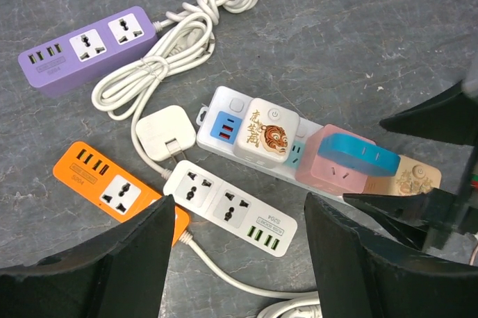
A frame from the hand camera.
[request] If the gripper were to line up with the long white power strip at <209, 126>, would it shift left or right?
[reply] left
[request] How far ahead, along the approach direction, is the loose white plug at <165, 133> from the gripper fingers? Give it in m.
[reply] 0.183
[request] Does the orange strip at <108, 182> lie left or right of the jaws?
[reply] left
